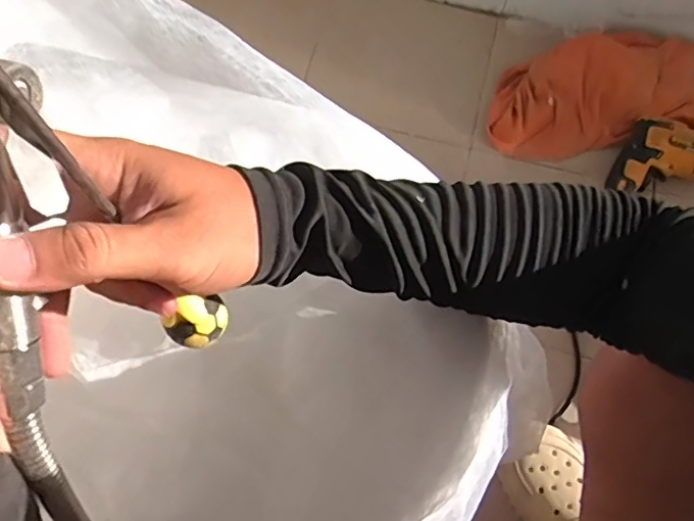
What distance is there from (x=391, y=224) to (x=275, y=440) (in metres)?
0.15

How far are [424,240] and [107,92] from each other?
206 mm

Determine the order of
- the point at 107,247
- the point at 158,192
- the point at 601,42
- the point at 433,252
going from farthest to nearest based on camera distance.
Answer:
the point at 601,42, the point at 433,252, the point at 158,192, the point at 107,247

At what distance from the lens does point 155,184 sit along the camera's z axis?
0.793ft

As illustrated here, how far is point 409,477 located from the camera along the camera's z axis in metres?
0.35

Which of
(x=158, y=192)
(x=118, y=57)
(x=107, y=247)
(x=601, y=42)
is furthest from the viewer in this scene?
(x=601, y=42)

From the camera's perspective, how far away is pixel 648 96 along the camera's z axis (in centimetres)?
89.0

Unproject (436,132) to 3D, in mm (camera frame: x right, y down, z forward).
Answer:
(150, -215, 962)

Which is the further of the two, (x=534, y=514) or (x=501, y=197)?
(x=534, y=514)

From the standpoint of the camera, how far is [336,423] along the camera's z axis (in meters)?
0.35

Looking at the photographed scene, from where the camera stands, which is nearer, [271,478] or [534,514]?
[271,478]

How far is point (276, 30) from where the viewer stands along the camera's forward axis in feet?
3.22

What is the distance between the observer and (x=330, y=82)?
3.319 ft

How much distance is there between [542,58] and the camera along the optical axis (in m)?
0.94

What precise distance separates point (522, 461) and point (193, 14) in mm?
621

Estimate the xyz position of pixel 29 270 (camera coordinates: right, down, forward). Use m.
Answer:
(-0.112, 0.003, 0.206)

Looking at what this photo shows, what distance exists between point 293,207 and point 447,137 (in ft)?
2.37

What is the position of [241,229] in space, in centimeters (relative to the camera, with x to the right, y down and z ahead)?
(-4.7, -1.4, 25.9)

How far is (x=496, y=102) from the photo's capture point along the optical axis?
3.093ft

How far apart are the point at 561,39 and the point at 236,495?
0.88 metres

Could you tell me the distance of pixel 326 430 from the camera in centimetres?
35.0

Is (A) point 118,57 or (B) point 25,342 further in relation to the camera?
(A) point 118,57

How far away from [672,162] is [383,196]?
2.426 feet
